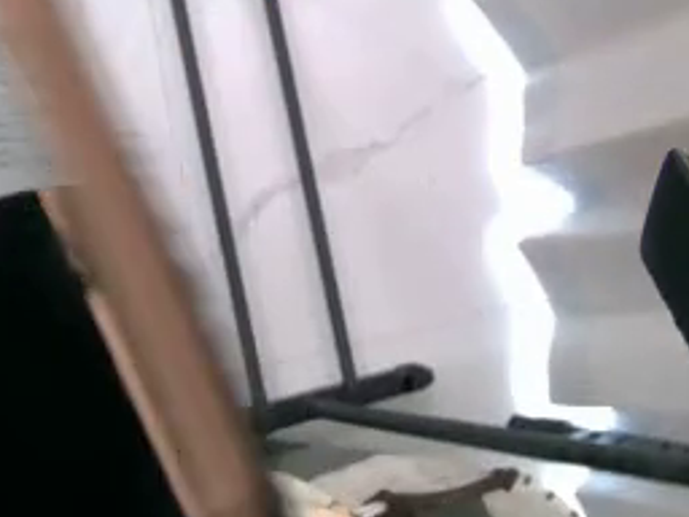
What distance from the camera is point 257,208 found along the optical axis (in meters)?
1.17

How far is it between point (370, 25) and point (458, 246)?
1.138 feet

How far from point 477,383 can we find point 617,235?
29.1 cm

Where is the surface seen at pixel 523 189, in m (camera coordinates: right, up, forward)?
(0.266, 0.108, 1.350)

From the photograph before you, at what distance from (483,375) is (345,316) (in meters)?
0.24

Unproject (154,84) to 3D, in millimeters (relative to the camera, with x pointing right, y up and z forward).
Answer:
(-251, 229, 1112)

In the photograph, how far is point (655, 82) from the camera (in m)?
1.19

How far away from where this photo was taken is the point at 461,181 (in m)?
1.31

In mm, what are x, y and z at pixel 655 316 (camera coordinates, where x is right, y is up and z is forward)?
(421, -76, 1248)

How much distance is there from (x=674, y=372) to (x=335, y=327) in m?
0.47

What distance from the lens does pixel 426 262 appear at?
1.28 metres

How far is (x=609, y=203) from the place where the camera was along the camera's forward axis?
1292 mm

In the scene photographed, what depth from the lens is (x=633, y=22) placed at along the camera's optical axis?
3.938 ft

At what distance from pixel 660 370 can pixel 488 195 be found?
340 millimetres

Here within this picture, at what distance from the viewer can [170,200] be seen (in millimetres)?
1124

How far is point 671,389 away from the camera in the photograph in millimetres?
1252

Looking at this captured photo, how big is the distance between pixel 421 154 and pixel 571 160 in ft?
0.76

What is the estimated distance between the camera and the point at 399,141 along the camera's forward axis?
4.153 feet
